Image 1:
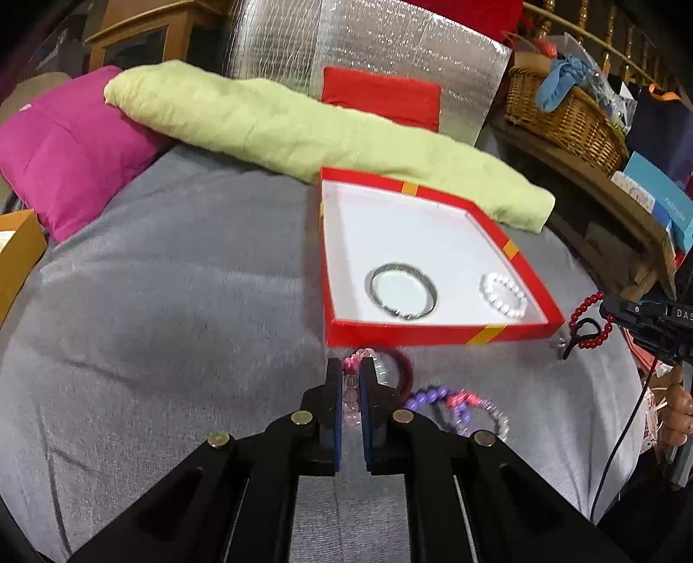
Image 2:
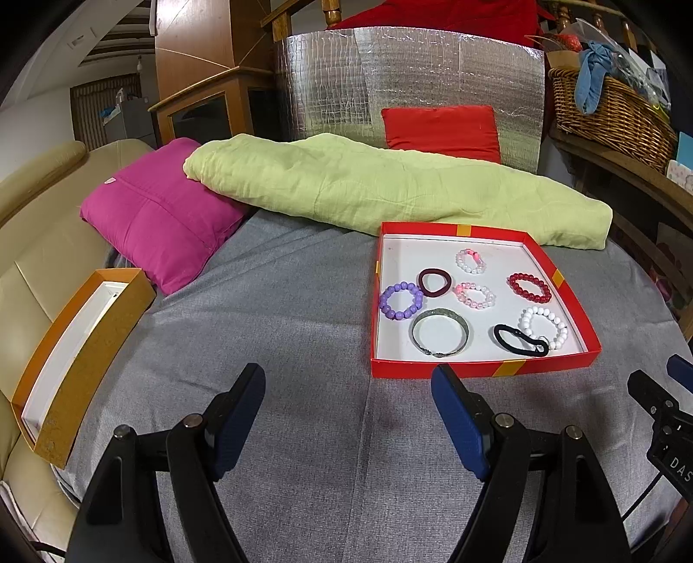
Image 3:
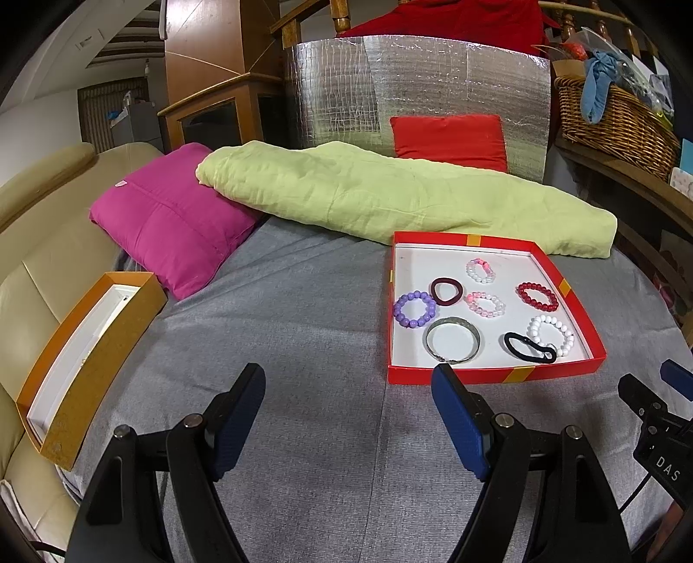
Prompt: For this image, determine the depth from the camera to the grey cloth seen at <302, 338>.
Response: 303 millimeters from the camera.

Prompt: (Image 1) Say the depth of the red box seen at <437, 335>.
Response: About 192 millimeters.

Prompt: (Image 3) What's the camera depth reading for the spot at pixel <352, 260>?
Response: Close to 424 millimeters.

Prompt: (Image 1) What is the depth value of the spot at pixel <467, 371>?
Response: About 192 millimeters from the camera.

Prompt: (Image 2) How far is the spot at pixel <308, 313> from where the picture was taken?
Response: Estimated at 318 millimeters.

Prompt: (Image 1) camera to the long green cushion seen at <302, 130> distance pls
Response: I'd estimate 312 millimeters.

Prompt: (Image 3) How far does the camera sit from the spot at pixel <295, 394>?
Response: 246 millimeters.

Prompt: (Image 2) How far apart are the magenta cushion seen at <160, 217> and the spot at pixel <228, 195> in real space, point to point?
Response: approx 138 millimeters

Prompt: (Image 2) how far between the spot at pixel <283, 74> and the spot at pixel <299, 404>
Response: Looks like 1085 millimeters.

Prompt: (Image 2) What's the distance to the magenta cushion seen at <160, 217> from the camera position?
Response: Approximately 388 millimeters.

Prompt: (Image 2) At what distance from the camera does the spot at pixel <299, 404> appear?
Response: Maybe 226 millimeters.

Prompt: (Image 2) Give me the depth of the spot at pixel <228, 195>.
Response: Looks like 434 millimeters.

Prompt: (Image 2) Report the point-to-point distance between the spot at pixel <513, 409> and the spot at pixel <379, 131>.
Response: Close to 973 millimeters.

